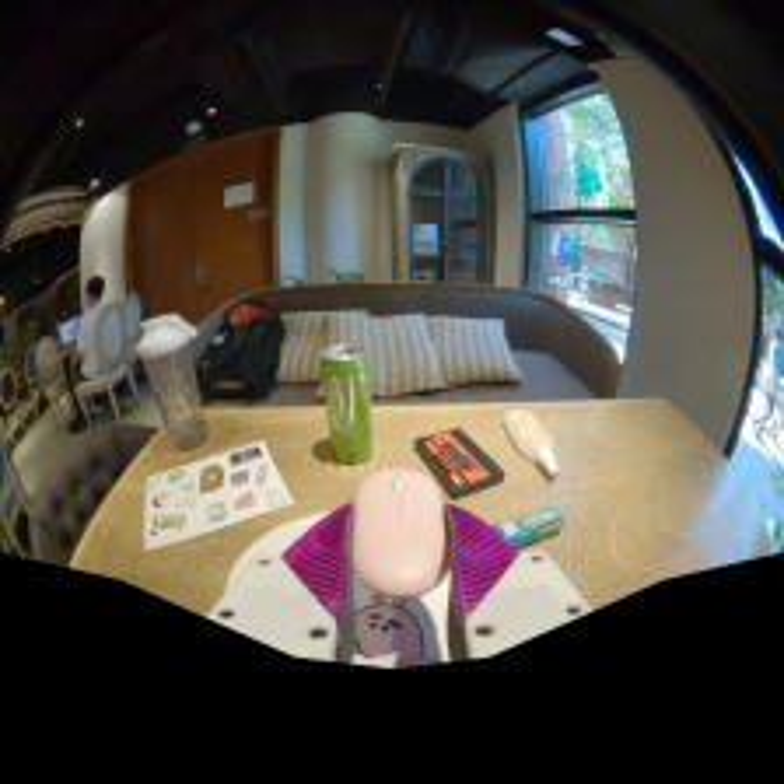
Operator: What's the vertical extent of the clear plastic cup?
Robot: approx. 0.203 m
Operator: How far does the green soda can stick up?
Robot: approx. 0.149 m
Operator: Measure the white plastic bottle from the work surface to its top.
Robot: approx. 0.022 m
